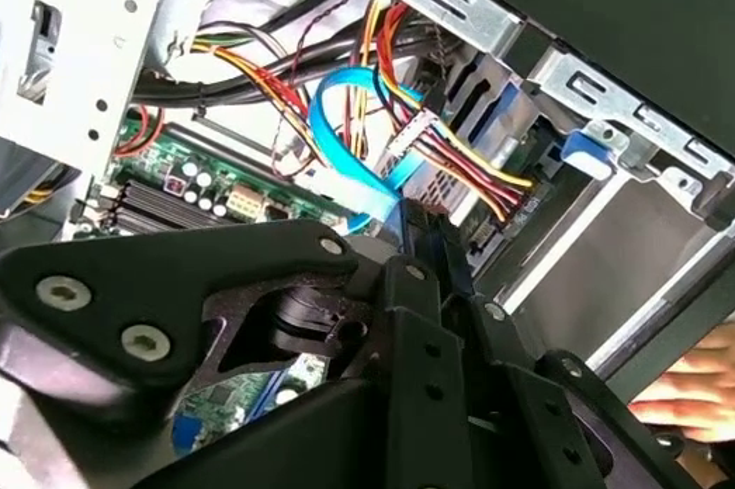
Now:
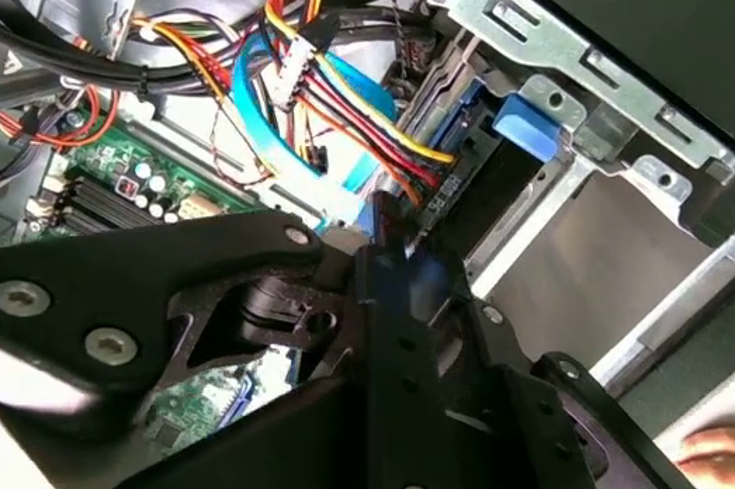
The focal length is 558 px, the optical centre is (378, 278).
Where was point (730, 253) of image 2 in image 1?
[728, 232]
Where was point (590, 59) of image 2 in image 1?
[641, 112]
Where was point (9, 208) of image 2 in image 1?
[55, 212]
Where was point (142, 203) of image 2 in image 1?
[192, 198]
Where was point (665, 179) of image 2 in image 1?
[683, 182]
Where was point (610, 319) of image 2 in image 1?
[625, 272]
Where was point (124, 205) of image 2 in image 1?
[172, 201]
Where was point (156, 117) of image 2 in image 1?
[196, 117]
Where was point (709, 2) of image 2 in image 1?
[727, 72]
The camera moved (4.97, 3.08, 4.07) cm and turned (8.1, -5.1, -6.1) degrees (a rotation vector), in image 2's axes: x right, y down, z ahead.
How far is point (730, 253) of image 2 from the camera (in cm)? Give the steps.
Same point in image 1: (728, 232)
Lens distortion: small
Without the rotation = (728, 232) rotated by (-8.1, 5.1, 6.1) degrees = (802, 353)
Disparity in y = 353 - 253 = 100 px
Pixels from centre = 353 - 278 = 75 px
Depth = (focal length * move down - pixels from centre * move ahead) / disparity = (558 * 3.08 - 75 * 4.07) / 100 = (1718.64 - 305.25) / 100 = 1413.39 / 100 = 14.1 cm
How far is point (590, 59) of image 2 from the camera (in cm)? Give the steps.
Same point in image 1: (641, 112)
Lens distortion: small
Without the rotation = (641, 112) rotated by (-8.1, 5.1, 6.1) degrees = (708, 221)
Disparity in y = 221 - 59 = 162 px
Pixels from centre = 221 - 278 = -57 px
Depth = (focal length * move down - pixels from centre * move ahead) / disparity = (558 * 3.08 - (-57) * 4.07) / 162 = (1718.64 - (-231.99)) / 162 = 1950.63 / 162 = 12.0 cm
